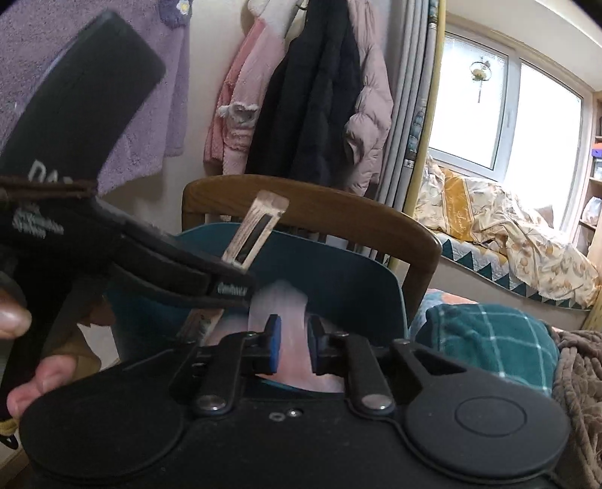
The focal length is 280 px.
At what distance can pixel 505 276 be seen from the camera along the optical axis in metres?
1.155

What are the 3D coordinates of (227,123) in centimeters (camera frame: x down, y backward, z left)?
(-47.3, -89.6, 25.1)

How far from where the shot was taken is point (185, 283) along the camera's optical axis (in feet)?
0.375

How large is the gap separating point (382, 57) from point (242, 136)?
63.9 cm

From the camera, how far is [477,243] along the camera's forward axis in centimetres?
121.0

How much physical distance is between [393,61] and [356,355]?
1.244m

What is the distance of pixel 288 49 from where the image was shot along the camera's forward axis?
796mm

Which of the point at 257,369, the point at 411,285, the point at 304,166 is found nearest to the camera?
the point at 257,369

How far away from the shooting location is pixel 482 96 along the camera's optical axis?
137.4 cm

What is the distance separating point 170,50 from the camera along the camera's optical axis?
0.455 meters

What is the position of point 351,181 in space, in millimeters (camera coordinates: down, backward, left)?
(-276, -980, -194)

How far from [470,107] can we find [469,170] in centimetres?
44.5

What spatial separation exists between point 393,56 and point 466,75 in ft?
3.109

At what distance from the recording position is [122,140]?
0.447m

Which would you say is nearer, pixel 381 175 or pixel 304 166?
pixel 304 166

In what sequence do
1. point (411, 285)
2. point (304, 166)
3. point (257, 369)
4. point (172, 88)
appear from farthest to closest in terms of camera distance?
point (304, 166) > point (172, 88) > point (411, 285) > point (257, 369)

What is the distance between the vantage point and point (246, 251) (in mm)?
193

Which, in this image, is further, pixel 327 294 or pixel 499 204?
pixel 499 204

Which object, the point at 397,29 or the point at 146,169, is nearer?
the point at 146,169

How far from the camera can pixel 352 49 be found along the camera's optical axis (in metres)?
0.752

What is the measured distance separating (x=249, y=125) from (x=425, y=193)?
3.357 ft

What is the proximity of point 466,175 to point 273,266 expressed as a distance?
1.711 metres

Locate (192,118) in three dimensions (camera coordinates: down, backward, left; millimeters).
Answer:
(-478, -832, 364)
